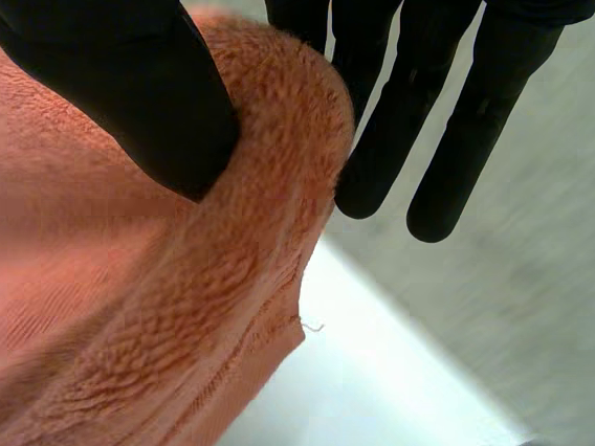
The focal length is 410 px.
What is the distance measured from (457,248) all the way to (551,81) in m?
0.230

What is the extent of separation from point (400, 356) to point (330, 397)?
0.572 ft

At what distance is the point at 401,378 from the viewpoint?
0.489 m

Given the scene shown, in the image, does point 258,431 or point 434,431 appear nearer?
point 258,431

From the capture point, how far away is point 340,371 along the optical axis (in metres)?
0.428

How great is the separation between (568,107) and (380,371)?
0.377 metres

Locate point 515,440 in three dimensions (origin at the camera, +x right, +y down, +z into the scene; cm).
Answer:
(29.2, 29.1, 53.7)

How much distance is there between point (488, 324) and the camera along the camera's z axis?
541 mm

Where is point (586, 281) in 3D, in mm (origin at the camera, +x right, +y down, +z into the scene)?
(345, 70, 482)

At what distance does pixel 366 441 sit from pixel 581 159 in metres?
0.396

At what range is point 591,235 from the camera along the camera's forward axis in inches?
18.68

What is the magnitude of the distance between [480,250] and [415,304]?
0.388 feet

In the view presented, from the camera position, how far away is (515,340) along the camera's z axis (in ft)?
1.728

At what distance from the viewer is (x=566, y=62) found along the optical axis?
1.537 feet

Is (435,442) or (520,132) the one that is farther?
(520,132)

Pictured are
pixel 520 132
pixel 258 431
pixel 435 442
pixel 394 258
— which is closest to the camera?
pixel 258 431

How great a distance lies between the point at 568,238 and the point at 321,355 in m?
0.329

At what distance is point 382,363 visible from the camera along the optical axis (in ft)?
1.599

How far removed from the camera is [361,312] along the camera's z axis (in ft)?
1.820

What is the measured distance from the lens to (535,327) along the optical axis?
513 mm

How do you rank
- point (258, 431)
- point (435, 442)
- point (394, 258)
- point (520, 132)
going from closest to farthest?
point (258, 431), point (435, 442), point (520, 132), point (394, 258)

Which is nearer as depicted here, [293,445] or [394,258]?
[293,445]

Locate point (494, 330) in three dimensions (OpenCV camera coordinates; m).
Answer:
(0.262, 0.143, 0.538)
